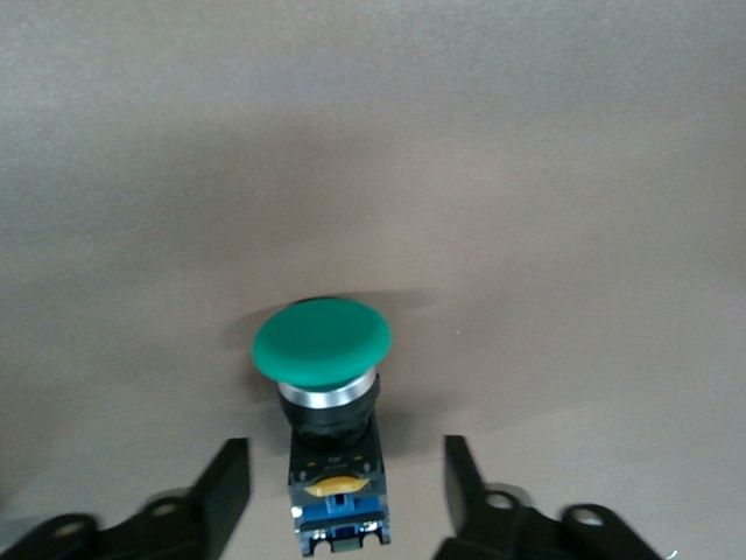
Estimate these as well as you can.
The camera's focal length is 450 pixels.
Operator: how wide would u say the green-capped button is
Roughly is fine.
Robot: ~4 cm.
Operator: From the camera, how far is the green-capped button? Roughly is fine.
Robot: ~12 cm.
